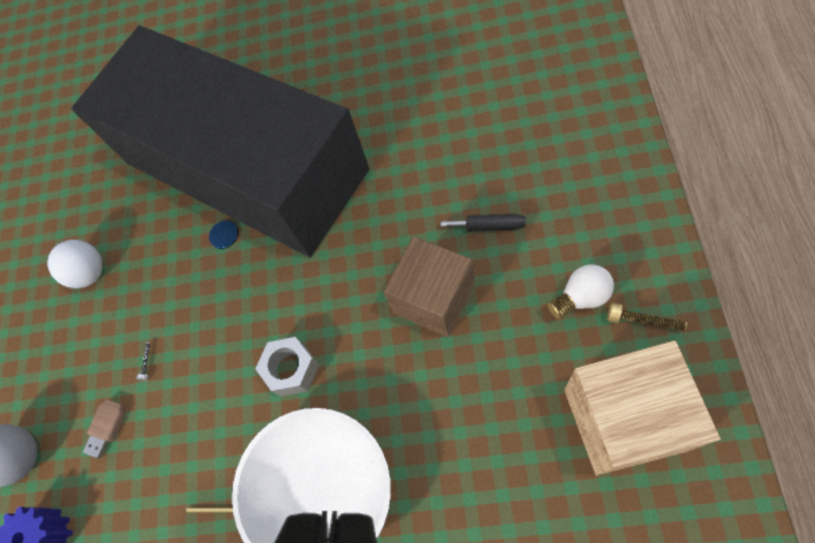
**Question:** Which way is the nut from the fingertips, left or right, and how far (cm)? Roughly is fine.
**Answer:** 6 to the left

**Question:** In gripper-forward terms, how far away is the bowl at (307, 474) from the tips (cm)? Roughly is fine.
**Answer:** 21

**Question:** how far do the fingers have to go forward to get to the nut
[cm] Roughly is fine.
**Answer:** 25

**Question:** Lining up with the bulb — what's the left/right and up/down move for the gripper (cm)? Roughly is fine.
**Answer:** 13 to the right, then 1 up

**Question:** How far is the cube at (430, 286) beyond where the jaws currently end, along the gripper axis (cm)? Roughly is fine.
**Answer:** 22

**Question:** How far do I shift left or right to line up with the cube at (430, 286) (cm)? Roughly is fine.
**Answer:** 4 to the right

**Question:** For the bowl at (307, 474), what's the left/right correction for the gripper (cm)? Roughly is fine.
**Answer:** 3 to the left

